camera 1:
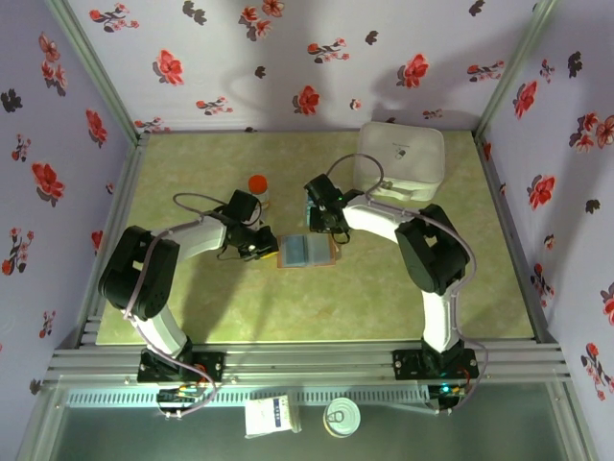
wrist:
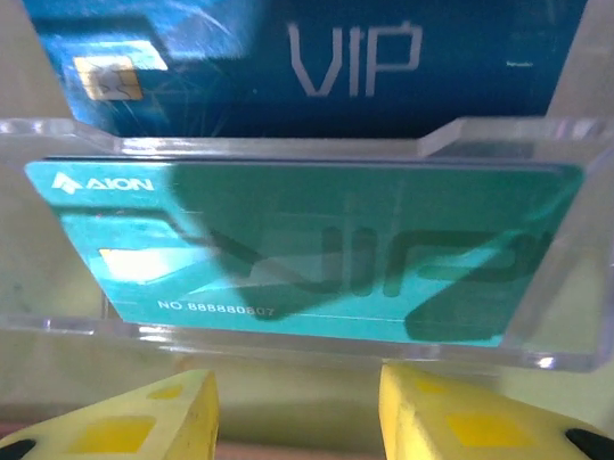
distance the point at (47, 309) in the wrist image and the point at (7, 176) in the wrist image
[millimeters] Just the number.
40
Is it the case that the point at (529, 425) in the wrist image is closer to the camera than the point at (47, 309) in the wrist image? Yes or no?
Yes
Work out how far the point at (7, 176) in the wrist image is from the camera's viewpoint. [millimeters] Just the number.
123
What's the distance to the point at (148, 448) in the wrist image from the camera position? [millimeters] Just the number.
62
